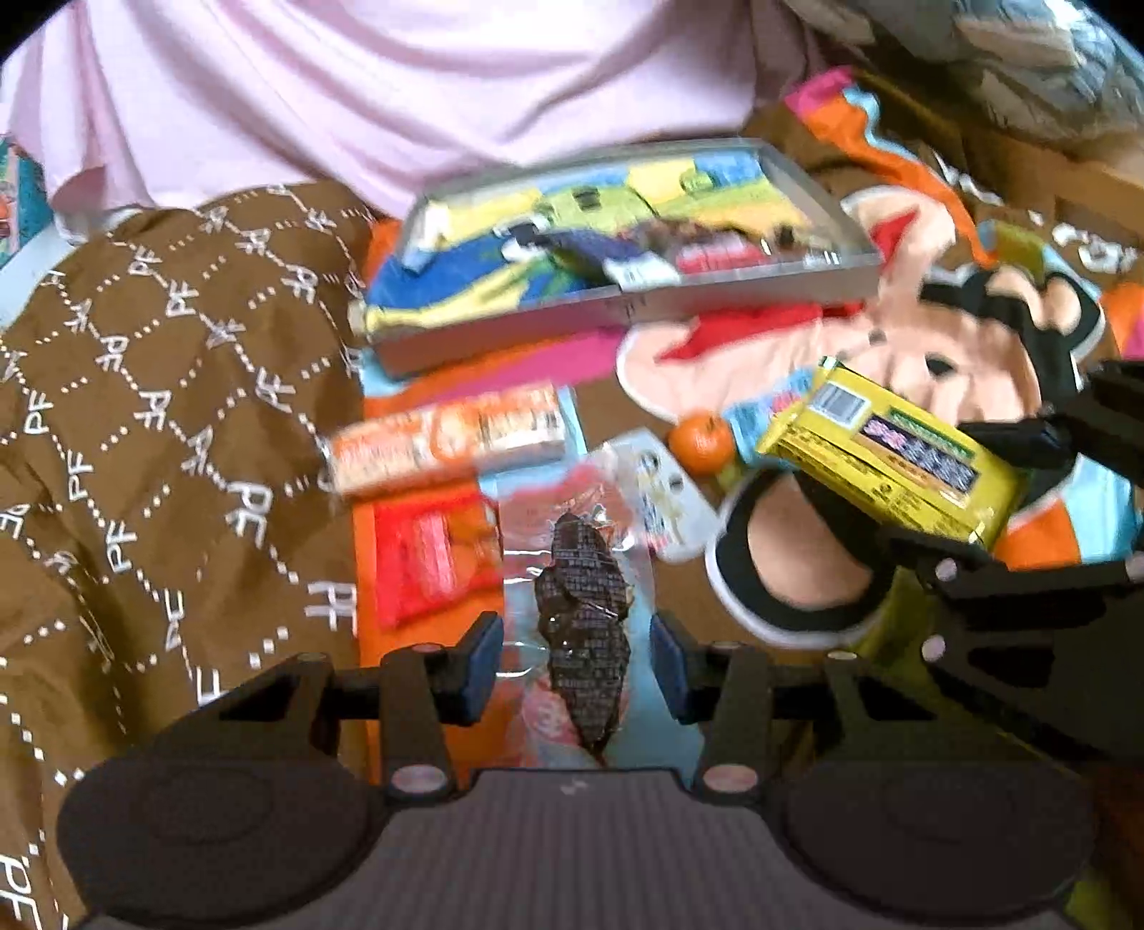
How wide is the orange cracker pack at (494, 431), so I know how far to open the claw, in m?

0.040 m

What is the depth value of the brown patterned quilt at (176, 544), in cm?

22.2 cm

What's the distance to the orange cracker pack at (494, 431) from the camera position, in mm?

261 mm

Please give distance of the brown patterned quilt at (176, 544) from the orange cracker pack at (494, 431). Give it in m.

0.184 m

